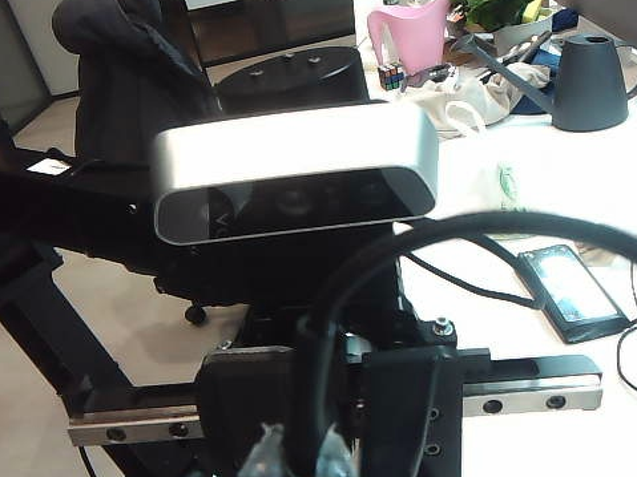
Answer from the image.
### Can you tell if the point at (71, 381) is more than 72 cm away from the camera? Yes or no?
No

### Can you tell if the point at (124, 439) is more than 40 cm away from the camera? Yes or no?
No

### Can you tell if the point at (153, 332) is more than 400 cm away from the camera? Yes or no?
No

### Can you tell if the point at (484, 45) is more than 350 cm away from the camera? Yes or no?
No

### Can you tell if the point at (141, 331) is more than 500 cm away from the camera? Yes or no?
No

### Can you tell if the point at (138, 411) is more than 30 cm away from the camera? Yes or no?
No

